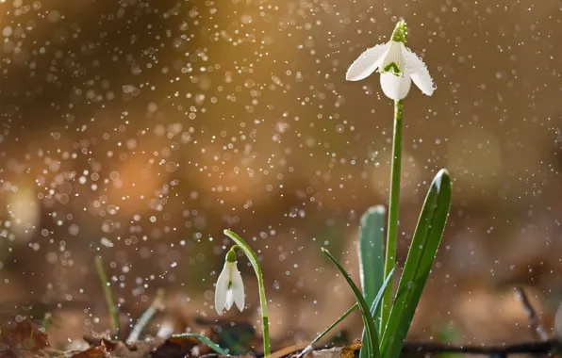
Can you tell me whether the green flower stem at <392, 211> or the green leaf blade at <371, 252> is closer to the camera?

green flower stem

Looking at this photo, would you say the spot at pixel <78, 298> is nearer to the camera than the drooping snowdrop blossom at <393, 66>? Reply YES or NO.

NO

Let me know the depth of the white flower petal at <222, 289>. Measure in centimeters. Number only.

35.1

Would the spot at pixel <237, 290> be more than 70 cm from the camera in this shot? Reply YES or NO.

NO

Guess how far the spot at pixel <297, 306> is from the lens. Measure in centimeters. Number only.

58.9

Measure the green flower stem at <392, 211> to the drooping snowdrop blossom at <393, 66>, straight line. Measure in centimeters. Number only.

5.6

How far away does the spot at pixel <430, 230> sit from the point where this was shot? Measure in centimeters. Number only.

34.6

